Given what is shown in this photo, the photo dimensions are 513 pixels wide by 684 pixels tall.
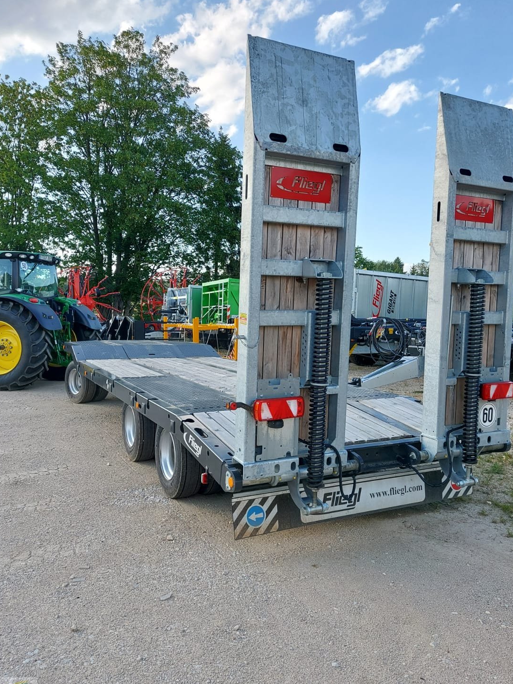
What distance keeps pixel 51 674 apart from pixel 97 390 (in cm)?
613

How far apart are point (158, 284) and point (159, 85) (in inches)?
330

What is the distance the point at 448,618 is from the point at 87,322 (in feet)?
31.6

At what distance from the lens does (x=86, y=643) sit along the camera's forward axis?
2.58 meters

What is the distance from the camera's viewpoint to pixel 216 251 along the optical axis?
22397mm

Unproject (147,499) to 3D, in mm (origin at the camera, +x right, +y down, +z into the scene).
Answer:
(-933, 1341, 4462)

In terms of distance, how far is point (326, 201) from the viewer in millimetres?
3196

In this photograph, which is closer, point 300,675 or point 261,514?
point 300,675

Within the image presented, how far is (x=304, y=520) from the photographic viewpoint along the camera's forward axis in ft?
11.0

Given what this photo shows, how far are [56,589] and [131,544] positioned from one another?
654 mm

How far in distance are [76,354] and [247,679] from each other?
595 cm

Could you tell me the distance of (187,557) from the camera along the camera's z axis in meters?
3.50

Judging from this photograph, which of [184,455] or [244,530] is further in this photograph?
[184,455]

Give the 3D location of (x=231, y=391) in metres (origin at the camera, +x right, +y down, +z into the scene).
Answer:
(-0.26, 0.51, 5.35)

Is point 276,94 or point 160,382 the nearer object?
point 276,94

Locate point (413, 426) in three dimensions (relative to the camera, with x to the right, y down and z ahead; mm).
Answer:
(1272, 684, 4227)

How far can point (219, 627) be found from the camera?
275cm

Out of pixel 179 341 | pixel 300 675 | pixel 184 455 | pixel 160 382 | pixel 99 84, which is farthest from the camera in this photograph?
pixel 99 84

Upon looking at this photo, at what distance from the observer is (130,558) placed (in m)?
3.44

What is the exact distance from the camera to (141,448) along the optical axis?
5.28 meters

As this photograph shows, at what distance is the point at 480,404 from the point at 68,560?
3.02 m

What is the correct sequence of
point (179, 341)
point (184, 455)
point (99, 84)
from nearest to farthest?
point (184, 455)
point (179, 341)
point (99, 84)

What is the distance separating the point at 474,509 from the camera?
14.6 feet
